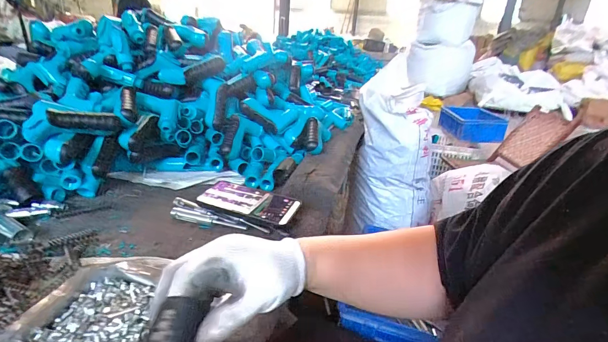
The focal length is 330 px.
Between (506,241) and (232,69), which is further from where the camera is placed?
(232,69)

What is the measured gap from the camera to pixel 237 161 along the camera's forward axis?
0.709 m

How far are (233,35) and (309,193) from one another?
2.249 feet

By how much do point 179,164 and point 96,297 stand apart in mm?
402

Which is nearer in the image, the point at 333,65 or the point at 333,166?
the point at 333,166

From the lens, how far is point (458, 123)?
7.924ft

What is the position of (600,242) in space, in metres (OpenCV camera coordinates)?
(0.175, 0.043, 0.194)

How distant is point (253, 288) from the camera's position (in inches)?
9.87

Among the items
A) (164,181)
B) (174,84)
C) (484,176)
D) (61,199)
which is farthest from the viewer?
(484,176)

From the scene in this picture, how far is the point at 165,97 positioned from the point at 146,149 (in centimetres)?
13.8

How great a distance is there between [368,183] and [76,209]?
79.5 centimetres

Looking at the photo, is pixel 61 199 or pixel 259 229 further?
pixel 61 199

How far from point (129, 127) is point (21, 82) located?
0.333 metres

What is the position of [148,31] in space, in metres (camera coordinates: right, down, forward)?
(-0.415, -0.374, 0.876)

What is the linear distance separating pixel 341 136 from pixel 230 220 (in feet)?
1.667

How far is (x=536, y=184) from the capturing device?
25.0 cm

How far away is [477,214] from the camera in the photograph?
0.307m

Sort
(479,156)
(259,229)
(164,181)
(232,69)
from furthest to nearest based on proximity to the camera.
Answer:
(479,156) > (232,69) > (164,181) > (259,229)

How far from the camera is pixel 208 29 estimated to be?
95.6 centimetres

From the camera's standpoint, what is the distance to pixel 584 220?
20.4 centimetres

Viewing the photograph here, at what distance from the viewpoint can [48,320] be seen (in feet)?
1.032

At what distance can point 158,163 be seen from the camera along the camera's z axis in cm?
70.2

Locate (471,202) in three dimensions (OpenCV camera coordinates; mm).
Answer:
(475, 88, 926)
